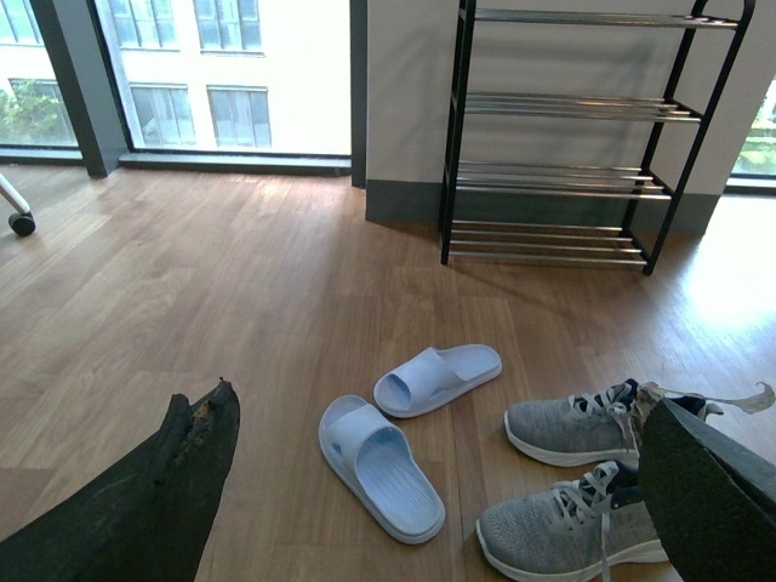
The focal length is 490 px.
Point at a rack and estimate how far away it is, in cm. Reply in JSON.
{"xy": [561, 243], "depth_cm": 126.2}
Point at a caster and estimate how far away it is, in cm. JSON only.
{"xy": [22, 223], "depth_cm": 127.4}
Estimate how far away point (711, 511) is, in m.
0.079
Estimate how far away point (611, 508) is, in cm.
53.8
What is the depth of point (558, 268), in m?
1.155
